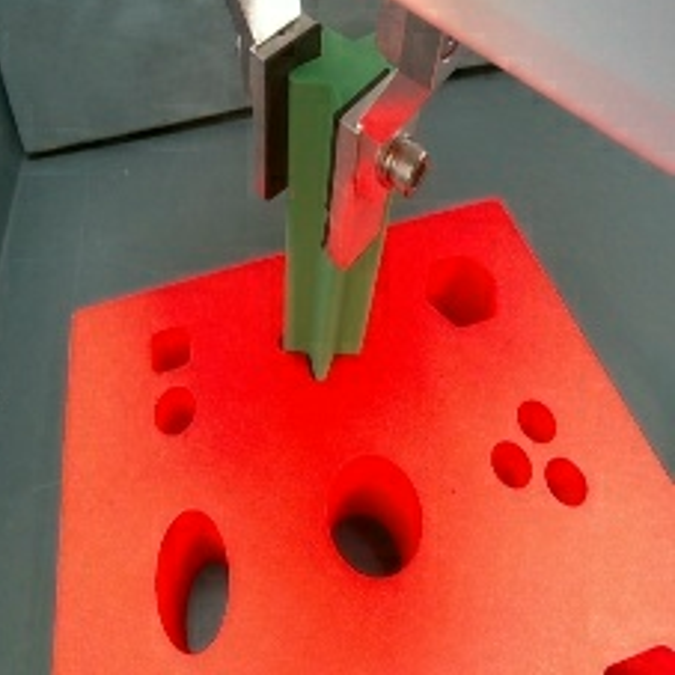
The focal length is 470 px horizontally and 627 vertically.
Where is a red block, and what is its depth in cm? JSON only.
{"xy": [527, 515], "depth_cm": 17.2}
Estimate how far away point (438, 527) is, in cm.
17.2
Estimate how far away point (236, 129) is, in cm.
38.3
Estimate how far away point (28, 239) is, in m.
0.333
